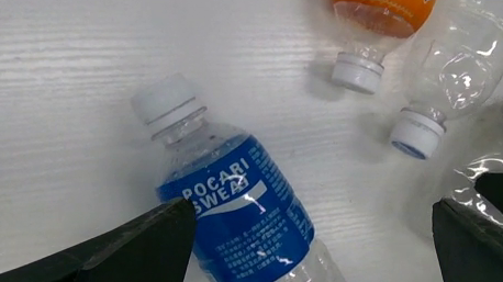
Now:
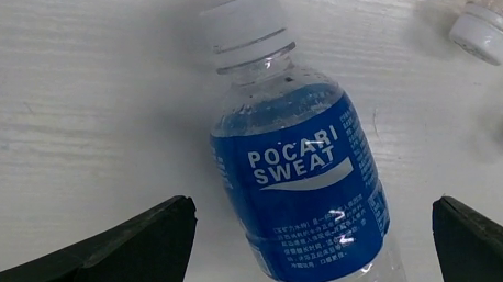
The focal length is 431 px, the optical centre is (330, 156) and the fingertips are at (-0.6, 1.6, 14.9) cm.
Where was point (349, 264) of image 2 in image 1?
[283, 266]
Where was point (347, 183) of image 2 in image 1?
[264, 200]
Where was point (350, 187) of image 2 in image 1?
[268, 202]
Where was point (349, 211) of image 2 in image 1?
[271, 221]
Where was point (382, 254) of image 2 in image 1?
[312, 255]
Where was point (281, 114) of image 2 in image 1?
[201, 157]
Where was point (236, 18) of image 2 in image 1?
[157, 96]
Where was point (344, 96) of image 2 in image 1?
[250, 136]
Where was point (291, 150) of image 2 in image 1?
[213, 181]
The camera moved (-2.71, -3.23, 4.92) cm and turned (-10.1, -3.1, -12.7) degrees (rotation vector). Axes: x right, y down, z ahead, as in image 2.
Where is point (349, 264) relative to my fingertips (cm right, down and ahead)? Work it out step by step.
Match in image 1: (283, 266)
Lens distortion: small
With the camera's turn undone = (283, 266) rotated by (10.1, 3.1, 12.7) degrees = (293, 178)
Disparity in y = 178 - 264 = -86 px
Pixels from centre = 178 - 156 = 22 px
Depth = (focal length * move down - pixels from centre * move ahead) / disparity = (431 * (-3.23) - 22 * 4.92) / (-86) = (-1392.13 - 108.24) / (-86) = -1500.37 / (-86) = 17.4 cm
Right of the camera = (x - centre x) * depth / focal length = (349 - 330) * 17.4 / 431 = 0.8 cm
Down from the camera = (y - centre y) * depth / focal length = (264 - 156) * 17.4 / 431 = 4.4 cm
From the fingertips = (right, down, depth) - fingertips = (0.8, 4.4, 17.4) - (-0.6, 1.6, 14.9) = (1.4, 2.8, 2.5) cm
If I closed now, would that point be between the fingertips? no
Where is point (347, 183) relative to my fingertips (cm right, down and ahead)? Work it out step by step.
Match in image 1: (264, 200)
Lens distortion: small
With the camera's turn undone = (264, 200) rotated by (10.1, 3.1, 12.7) degrees = (288, 111)
Disparity in y = 111 - 183 = -72 px
Pixels from centre = 111 - 156 = -45 px
Depth = (focal length * move down - pixels from centre * move ahead) / disparity = (431 * (-3.23) - (-45) * 4.92) / (-72) = (-1392.13 - (-221.4)) / (-72) = -1170.73 / (-72) = 16.3 cm
Right of the camera = (x - centre x) * depth / focal length = (347 - 330) * 16.3 / 431 = 0.6 cm
Down from the camera = (y - centre y) * depth / focal length = (183 - 156) * 16.3 / 431 = 1.0 cm
From the fingertips = (right, down, depth) - fingertips = (0.6, 1.0, 16.3) - (-0.6, 1.6, 14.9) = (1.2, -0.6, 1.4) cm
If I closed now, would that point be between the fingertips? maybe
